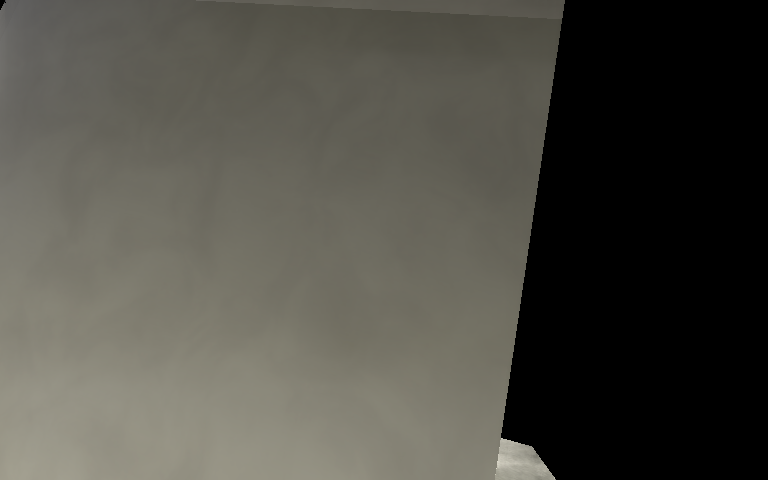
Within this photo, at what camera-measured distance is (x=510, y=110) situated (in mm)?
1435

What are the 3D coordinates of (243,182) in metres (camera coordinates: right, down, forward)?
(-0.569, -0.233, 1.552)

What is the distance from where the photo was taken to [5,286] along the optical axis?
5.334 ft

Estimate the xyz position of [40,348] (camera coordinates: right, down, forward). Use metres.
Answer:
(-1.369, 0.432, 1.528)

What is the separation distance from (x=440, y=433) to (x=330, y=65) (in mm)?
1464

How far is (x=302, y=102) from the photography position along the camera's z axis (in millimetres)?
1595

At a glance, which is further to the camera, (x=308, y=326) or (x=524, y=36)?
(x=524, y=36)

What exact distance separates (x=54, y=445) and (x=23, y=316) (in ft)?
1.771

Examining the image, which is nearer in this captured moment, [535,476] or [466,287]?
[466,287]

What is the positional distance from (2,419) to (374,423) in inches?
57.68

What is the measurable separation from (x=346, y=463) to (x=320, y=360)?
334mm

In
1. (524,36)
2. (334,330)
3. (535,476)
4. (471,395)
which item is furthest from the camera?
(535,476)

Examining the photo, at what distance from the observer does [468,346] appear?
4.151 ft

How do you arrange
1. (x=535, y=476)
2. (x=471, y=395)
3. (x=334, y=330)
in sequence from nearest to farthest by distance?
(x=471, y=395) < (x=334, y=330) < (x=535, y=476)

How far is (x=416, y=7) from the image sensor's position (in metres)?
1.612

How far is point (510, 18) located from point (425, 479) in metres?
1.703

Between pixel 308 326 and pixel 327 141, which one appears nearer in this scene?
pixel 308 326

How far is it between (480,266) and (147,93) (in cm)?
165.4

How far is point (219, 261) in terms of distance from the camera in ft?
4.881

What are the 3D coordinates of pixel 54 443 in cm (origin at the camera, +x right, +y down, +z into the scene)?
(-122.5, 75.6, 142.5)

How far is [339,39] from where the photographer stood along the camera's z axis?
64.51 inches

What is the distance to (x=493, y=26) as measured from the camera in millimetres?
1530

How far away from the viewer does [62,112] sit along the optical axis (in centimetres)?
180.3
